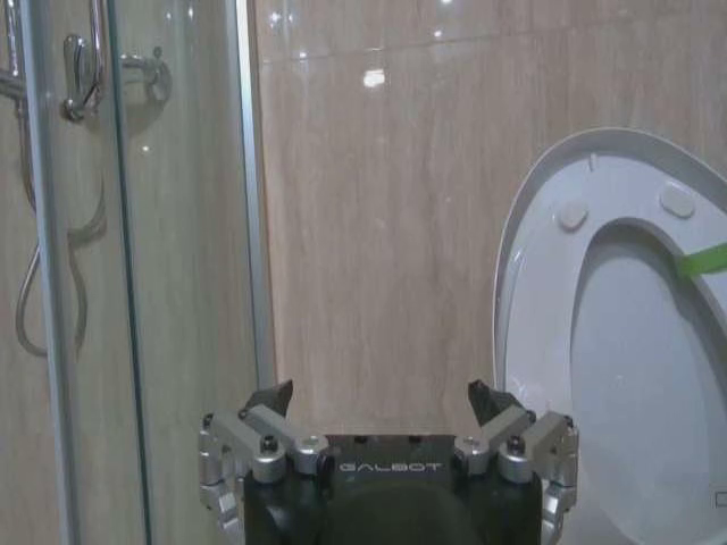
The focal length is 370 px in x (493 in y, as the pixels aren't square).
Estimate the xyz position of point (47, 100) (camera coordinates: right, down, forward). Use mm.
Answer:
(-293, -124, 335)

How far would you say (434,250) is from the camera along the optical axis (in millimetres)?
724

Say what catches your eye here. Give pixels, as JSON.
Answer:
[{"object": "lid", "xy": [636, 342]}]

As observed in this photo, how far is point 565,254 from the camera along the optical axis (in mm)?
484

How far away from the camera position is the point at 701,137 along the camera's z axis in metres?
0.67

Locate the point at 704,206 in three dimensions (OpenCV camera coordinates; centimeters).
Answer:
(44.0, -7.4, 47.5)

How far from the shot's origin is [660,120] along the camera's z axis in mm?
680

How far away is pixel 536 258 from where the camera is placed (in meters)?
0.49

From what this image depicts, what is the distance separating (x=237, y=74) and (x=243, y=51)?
40mm

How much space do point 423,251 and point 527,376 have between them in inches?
12.29

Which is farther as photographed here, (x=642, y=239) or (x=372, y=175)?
(x=372, y=175)

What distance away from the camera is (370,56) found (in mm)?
754

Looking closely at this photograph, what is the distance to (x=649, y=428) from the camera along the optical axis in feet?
1.59

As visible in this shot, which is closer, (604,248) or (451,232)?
(604,248)

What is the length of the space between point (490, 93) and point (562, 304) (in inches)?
15.44

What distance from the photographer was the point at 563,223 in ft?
1.61

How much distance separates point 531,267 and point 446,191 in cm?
27.2
